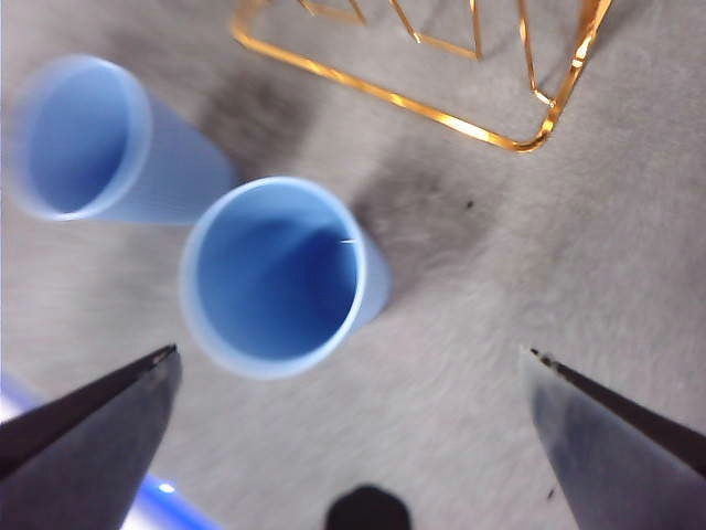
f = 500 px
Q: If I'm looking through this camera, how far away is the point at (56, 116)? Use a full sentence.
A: Seen from the camera, the point at (56, 116) lies at a depth of 27.7 cm.
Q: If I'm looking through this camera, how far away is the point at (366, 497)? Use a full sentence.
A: Seen from the camera, the point at (366, 497) lies at a depth of 29.9 cm.
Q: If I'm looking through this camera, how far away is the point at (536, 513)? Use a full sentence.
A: Seen from the camera, the point at (536, 513) lies at a depth of 27.2 cm.
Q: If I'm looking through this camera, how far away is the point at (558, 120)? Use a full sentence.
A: Seen from the camera, the point at (558, 120) lies at a depth of 28.8 cm.
